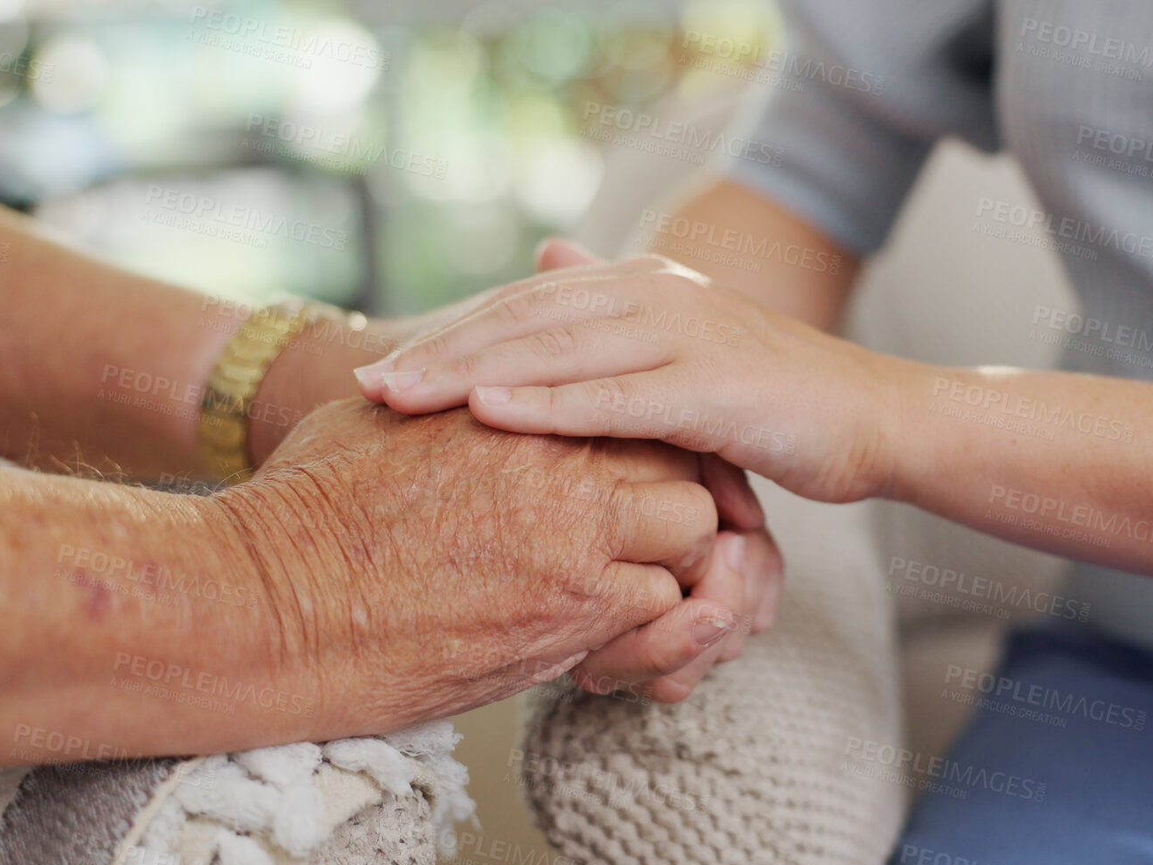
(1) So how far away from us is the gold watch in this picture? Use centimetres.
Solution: 39.1
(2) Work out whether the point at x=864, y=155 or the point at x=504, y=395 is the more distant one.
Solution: point at x=864, y=155
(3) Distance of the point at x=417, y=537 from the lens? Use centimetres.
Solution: 29.9
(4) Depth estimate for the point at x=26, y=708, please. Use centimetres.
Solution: 25.0
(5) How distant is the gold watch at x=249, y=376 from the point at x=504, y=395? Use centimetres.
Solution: 11.6
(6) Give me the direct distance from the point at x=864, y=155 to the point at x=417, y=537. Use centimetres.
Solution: 28.2
